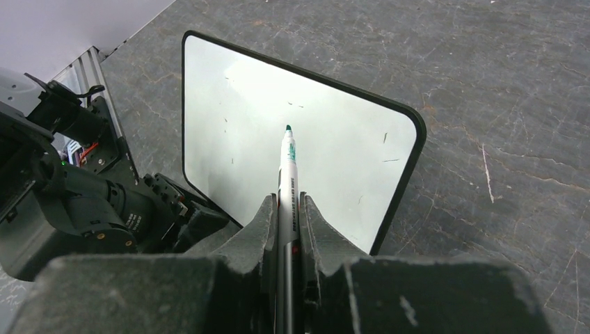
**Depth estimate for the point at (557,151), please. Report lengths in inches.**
Around 12.2 inches

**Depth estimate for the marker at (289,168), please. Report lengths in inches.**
Around 6.1 inches

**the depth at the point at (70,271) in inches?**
Around 1.4 inches

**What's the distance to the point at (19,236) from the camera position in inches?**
Around 7.1 inches

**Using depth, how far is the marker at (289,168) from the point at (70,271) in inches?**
Around 4.9 inches

